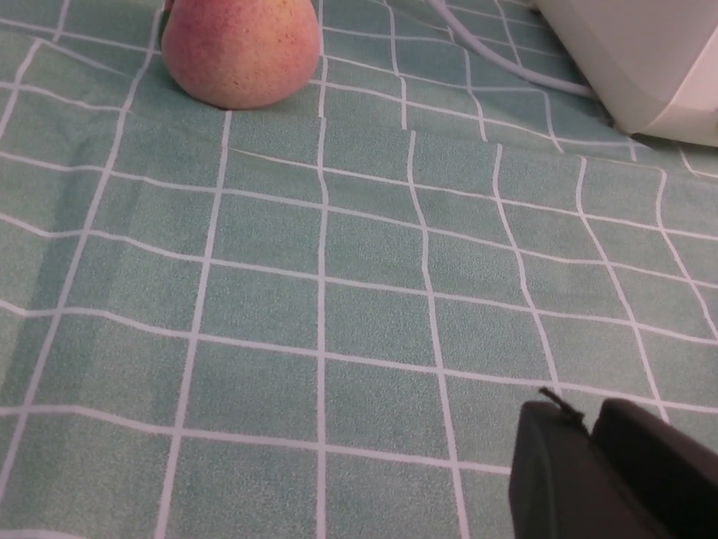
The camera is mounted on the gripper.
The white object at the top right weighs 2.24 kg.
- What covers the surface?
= A green cloth with a grid of pale lines covers it.
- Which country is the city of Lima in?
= Peru
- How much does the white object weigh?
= 2.24 kg
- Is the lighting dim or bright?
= Dim
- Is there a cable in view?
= Yes, a pale cable is visible near the top.
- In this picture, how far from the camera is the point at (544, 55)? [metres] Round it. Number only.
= 0.49
